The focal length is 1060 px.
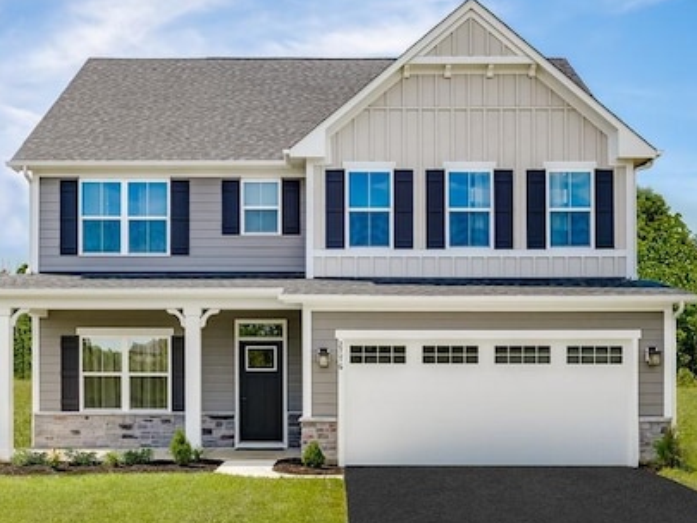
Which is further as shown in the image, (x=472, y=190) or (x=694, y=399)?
(x=694, y=399)

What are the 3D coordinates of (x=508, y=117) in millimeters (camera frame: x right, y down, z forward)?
(2777, -2494, 18219)

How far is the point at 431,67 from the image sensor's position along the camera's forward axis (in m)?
18.0

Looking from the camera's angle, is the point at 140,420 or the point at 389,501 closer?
the point at 389,501

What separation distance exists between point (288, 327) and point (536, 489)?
613 cm

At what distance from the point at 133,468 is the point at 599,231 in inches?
344

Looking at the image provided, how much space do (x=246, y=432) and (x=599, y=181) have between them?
7757mm

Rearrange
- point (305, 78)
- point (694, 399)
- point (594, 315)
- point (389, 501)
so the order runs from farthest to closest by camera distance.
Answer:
point (694, 399), point (305, 78), point (594, 315), point (389, 501)

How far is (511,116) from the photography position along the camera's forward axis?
718 inches

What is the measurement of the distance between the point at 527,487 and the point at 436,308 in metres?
3.27

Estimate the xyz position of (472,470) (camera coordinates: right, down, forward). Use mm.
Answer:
(1927, 3246, 16511)

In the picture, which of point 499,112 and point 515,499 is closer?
point 515,499

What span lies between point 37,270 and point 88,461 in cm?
419

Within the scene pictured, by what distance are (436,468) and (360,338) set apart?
7.76ft

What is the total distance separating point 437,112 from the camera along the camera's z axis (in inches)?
715

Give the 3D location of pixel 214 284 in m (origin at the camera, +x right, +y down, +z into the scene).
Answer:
(-2.25, 0.39, 17.71)

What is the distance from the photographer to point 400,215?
1820 cm

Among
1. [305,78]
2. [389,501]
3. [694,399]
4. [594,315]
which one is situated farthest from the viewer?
[694,399]

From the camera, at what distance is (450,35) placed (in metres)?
17.9

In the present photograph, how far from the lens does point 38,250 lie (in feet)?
63.7

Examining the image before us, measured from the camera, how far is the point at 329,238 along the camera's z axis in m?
18.2

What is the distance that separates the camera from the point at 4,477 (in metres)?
16.1

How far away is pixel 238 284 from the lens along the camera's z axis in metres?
17.8
